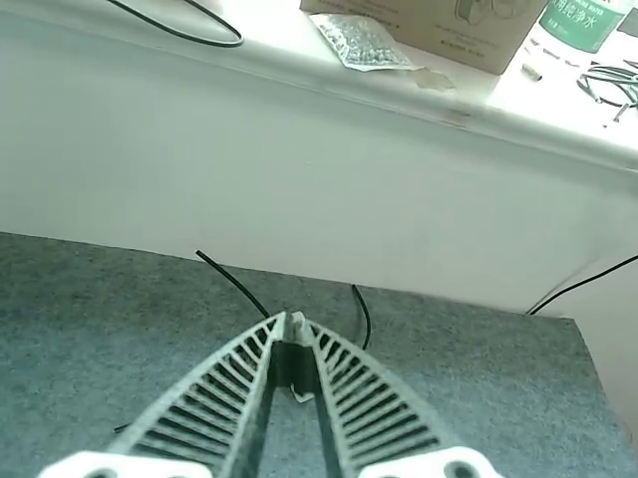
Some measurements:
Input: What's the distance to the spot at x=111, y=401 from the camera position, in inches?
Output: 14.7 inches
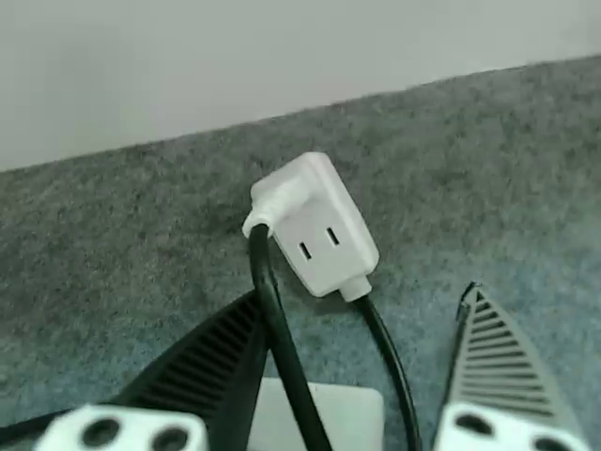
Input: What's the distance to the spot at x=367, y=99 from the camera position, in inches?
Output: 9.0 inches
